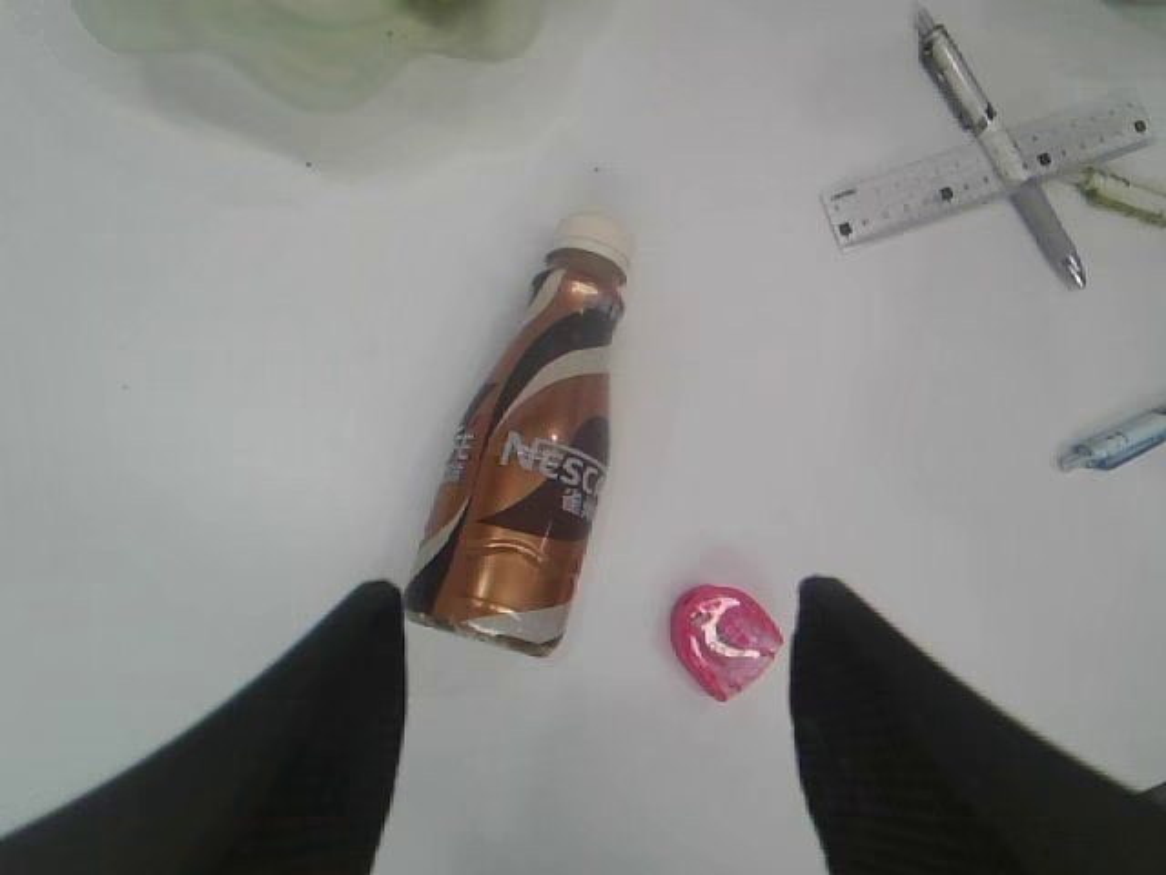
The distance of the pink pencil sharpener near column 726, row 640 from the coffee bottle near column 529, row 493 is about 11 cm.
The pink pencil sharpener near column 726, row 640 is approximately 4 cm in width.
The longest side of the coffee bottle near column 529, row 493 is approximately 16 cm.
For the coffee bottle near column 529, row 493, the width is 5 cm.
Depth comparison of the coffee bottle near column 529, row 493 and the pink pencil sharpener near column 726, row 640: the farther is the pink pencil sharpener.
